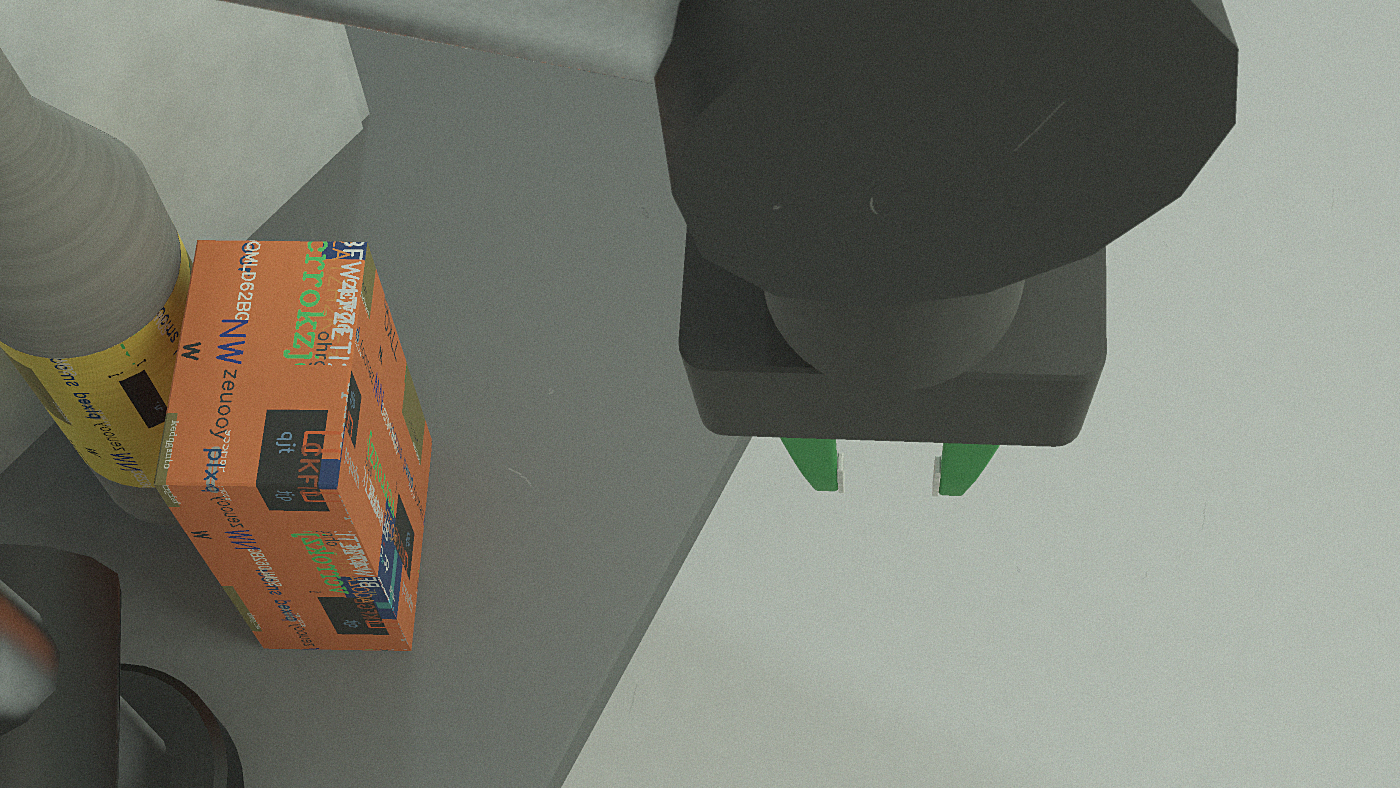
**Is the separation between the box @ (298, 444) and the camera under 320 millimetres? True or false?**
false

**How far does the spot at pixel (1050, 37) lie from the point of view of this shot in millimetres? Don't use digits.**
two hundred fifteen millimetres

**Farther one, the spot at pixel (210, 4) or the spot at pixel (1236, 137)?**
the spot at pixel (1236, 137)

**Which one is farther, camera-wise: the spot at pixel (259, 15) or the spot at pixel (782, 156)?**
the spot at pixel (259, 15)

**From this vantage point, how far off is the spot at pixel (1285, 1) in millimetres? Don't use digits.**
one thousand seven hundred forty-nine millimetres

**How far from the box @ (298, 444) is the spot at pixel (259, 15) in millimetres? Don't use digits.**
two hundred thirty-five millimetres

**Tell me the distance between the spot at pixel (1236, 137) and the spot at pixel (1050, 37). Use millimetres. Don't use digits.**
one thousand five hundred forty-four millimetres

